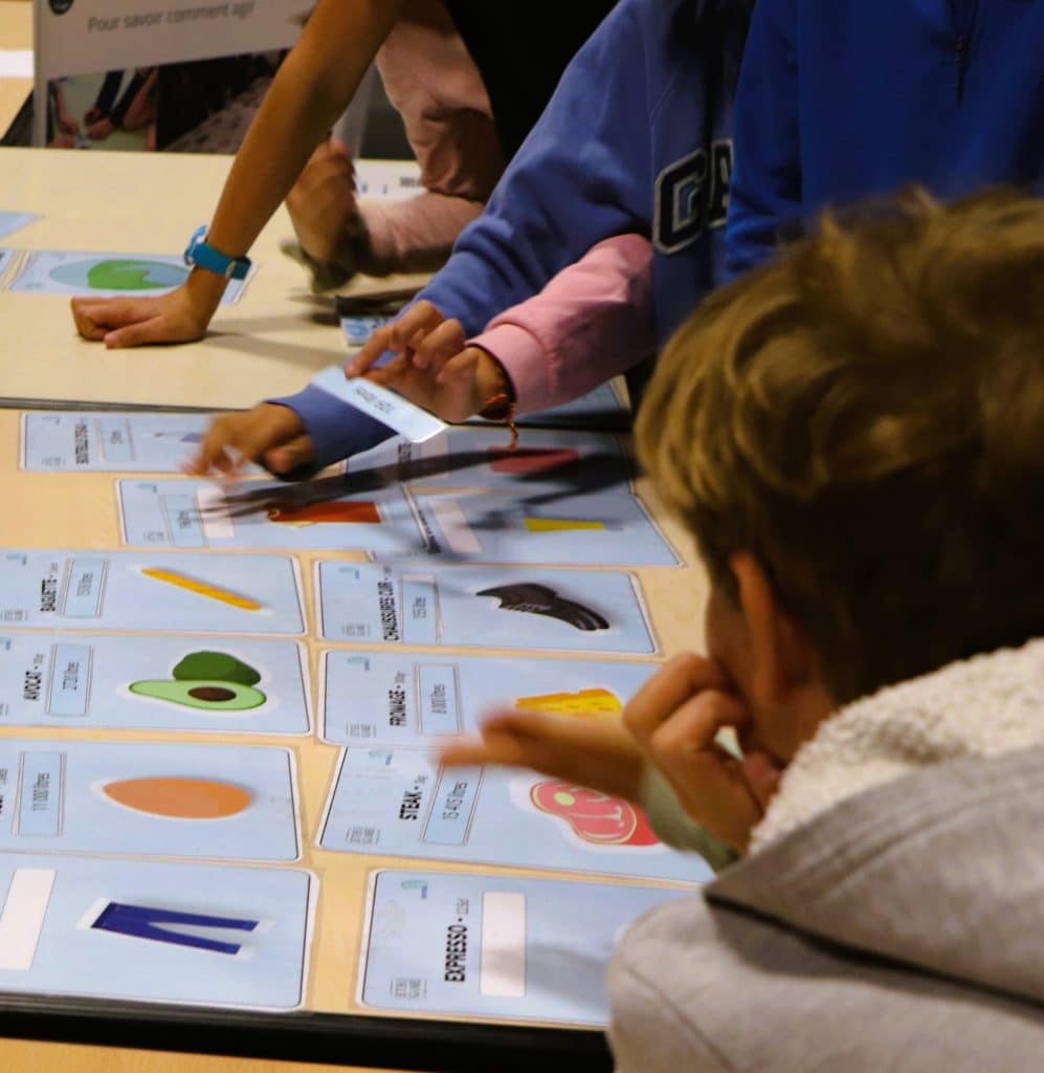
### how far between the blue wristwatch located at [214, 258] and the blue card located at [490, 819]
0.81 meters

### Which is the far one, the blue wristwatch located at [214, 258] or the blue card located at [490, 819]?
The blue wristwatch

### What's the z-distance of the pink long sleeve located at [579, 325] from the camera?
1.72 meters

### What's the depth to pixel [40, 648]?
1.40 meters

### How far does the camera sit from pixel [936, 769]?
0.92 meters

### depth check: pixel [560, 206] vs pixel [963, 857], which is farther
Pixel [560, 206]

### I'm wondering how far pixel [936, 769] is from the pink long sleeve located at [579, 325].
0.85 meters

